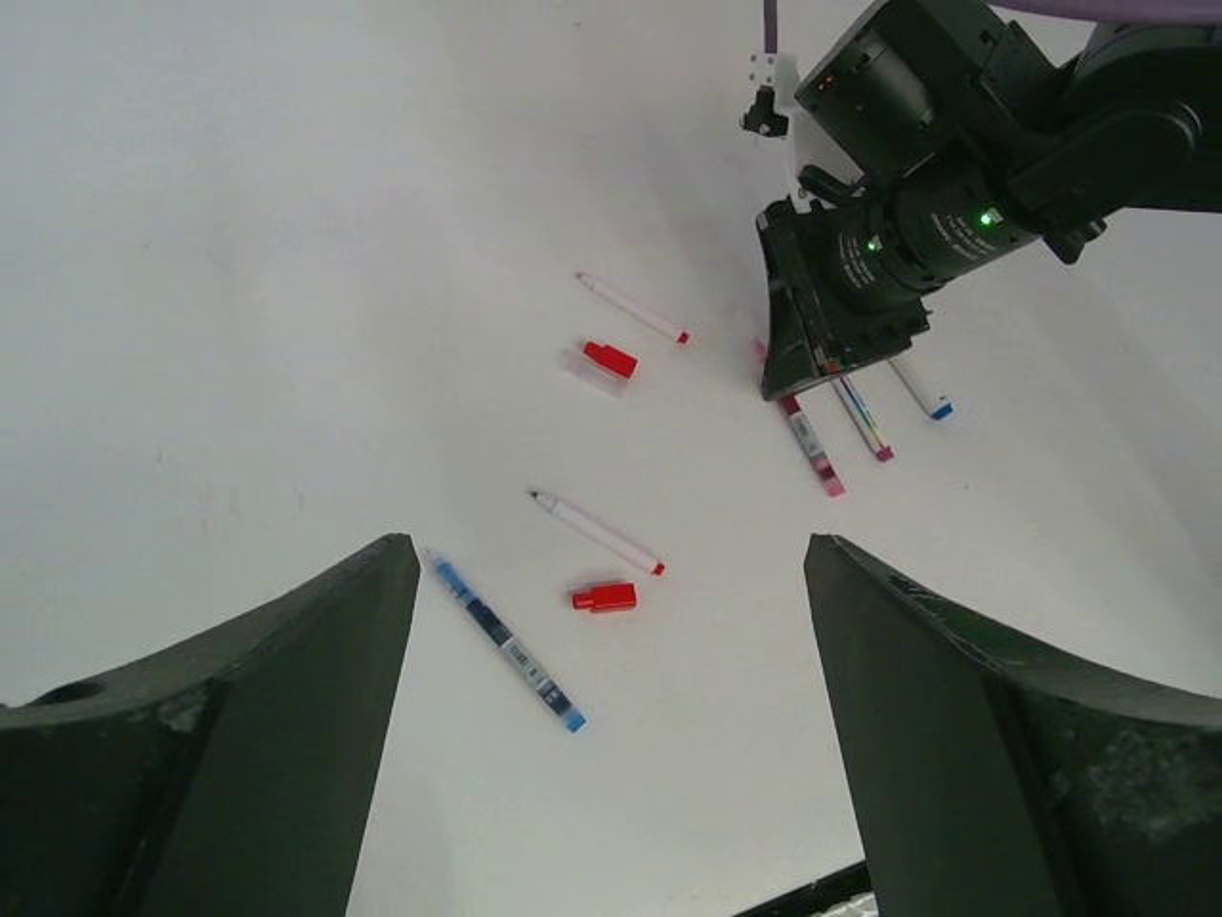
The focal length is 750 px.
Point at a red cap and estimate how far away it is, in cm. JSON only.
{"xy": [613, 597], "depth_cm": 40.5}
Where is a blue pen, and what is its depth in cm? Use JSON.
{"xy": [548, 692], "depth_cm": 38.1}
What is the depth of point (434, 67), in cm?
55.2
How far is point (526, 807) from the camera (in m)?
0.363
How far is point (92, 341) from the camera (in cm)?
41.5
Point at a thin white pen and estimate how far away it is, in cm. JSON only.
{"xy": [642, 558], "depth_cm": 42.2}
